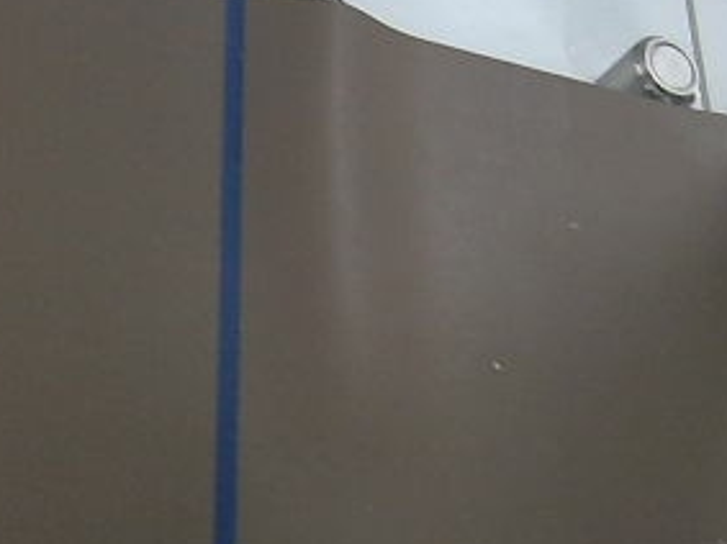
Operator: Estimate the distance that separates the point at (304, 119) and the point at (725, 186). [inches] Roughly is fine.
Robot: roughly 11 inches
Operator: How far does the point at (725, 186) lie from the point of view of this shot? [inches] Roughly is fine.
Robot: roughly 28 inches
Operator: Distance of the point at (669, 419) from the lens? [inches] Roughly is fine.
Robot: roughly 25 inches
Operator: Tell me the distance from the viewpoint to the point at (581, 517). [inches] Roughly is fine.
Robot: roughly 23 inches
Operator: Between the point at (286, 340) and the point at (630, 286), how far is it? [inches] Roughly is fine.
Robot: roughly 8 inches
